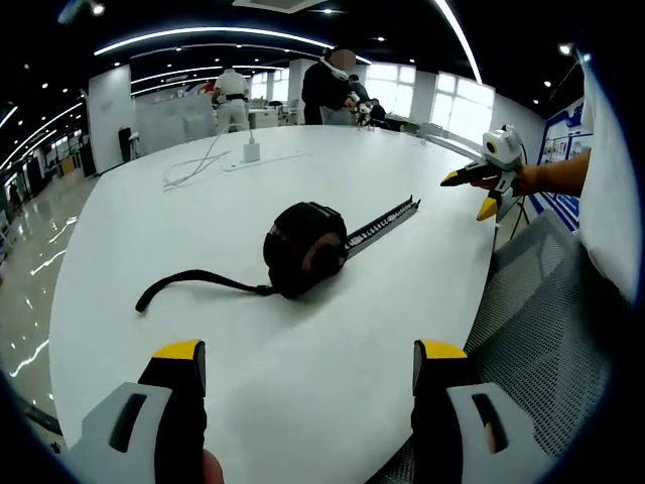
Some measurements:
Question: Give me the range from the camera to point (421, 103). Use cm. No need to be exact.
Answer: 409 centimetres

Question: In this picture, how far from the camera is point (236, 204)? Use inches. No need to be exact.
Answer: 14 inches

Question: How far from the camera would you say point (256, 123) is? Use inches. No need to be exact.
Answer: 106 inches

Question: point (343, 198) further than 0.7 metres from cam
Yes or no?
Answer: no

